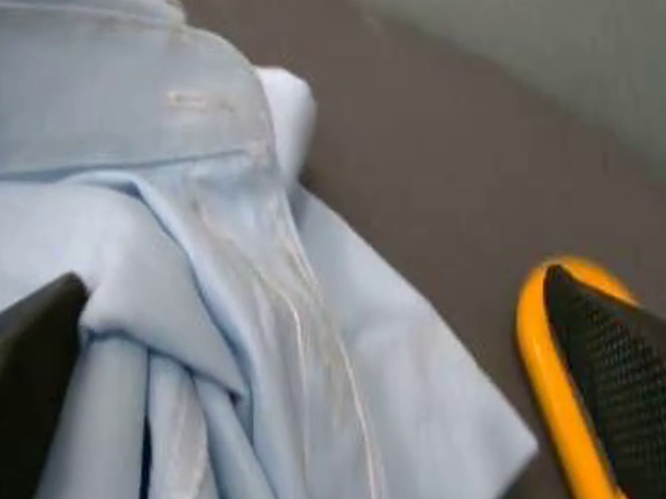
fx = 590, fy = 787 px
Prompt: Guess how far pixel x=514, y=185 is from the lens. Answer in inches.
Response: 12.2 in

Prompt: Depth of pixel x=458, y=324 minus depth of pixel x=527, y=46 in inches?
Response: -3.7 in

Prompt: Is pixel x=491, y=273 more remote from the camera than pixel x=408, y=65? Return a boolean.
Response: false

